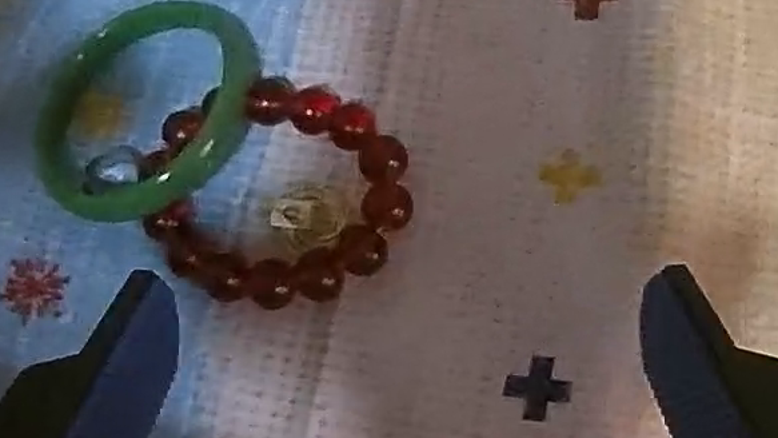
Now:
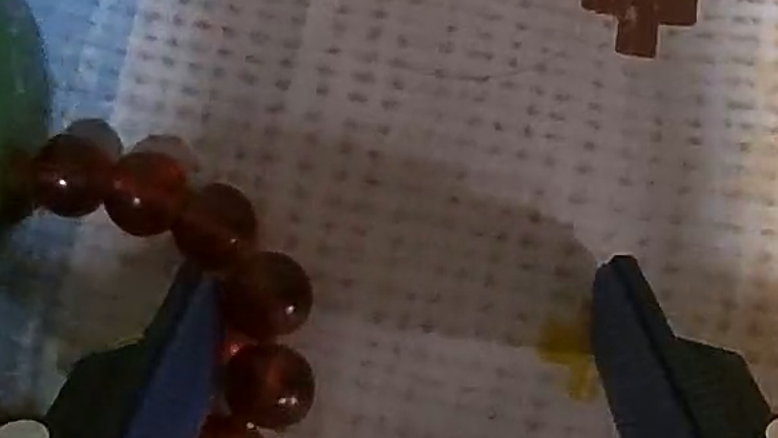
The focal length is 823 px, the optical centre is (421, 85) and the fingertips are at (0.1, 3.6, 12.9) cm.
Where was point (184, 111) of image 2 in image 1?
[332, 69]
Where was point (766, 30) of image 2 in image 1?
out of view
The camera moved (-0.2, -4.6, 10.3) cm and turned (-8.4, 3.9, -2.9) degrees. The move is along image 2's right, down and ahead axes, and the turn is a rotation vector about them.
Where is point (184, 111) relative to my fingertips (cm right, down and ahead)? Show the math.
In image 1: (332, 69)
Lens distortion: small
With the camera's turn undone = (332, 69) rotated by (8.4, -3.9, 2.9) degrees = (277, -60)
Shift in y = -60 - 111 = -171 px
Pixels from centre = -60 - 85 = -145 px
Depth = (focal length * move down - pixels from centre * move ahead) / shift = (823 * (-4.6) - (-145) * 10.3) / (-171) = (-3785.8 - (-1493.5)) / (-171) = -2292.3 / (-171) = 13.4 cm
Right of the camera = (x - centre x) * depth / focal length = (184 - 421) * 13.4 / 823 = -3.9 cm
Down from the camera = (y - centre y) * depth / focal length = (111 - 85) * 13.4 / 823 = 0.4 cm
From the fingertips = (right, down, depth) - fingertips = (-3.9, 0.4, 13.4) - (0.1, 3.6, 12.9) = (-4.0, -3.2, 0.5) cm
Between the fingers? no
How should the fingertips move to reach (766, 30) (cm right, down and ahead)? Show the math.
In image 1: out of view, so can't triangulate
Estimated depth: about 13.4 cm
Right of the camera: about 6.0 cm
Down from the camera: about -1.0 cm
From the fingertips = (right, down, depth) - fingertips = (6.0, -1.0, 13.4) - (0.1, 3.6, 12.9) = (5.9, -4.6, 0.5) cm
Between the fingers? no
